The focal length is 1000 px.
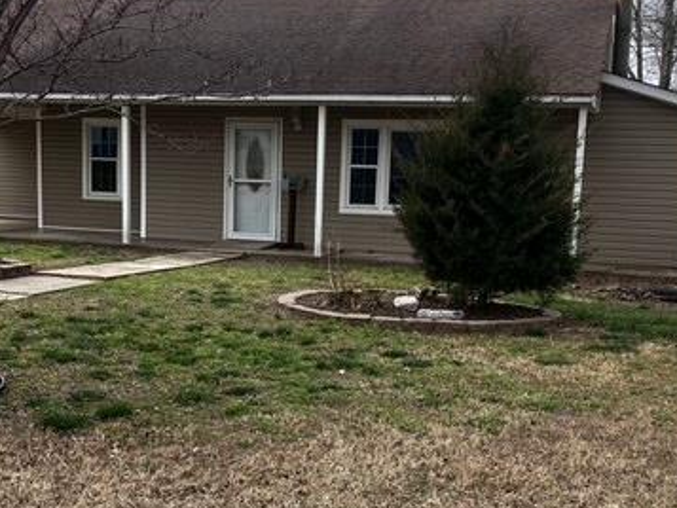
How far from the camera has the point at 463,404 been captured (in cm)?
641

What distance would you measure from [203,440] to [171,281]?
6931 millimetres

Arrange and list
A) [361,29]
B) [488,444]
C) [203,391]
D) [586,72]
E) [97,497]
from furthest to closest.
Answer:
[361,29] > [586,72] > [203,391] > [488,444] > [97,497]

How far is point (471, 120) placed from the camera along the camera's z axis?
9.28 m

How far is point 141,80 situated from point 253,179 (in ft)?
8.01

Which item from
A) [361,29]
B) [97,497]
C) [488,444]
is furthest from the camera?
[361,29]

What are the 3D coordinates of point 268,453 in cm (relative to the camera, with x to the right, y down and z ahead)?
(-37, 105, 518)

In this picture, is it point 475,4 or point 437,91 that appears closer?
point 437,91

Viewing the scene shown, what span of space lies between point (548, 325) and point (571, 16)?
848cm

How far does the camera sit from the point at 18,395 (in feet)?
20.4

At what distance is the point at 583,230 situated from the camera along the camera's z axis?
31.9 ft

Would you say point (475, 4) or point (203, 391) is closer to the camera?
point (203, 391)

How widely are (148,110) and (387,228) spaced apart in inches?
187

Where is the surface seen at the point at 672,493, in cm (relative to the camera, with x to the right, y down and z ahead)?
(160, 115, 479)

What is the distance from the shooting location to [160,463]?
196 inches

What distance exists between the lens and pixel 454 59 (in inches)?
603

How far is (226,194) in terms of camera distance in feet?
55.9

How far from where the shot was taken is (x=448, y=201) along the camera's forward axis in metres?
9.31

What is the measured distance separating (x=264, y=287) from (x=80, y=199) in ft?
25.4

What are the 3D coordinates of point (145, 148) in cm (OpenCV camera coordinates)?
(-334, -181, 1728)

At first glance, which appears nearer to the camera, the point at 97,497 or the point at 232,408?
the point at 97,497

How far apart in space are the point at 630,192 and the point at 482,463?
10464mm

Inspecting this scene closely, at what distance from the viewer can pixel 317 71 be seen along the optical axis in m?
15.7
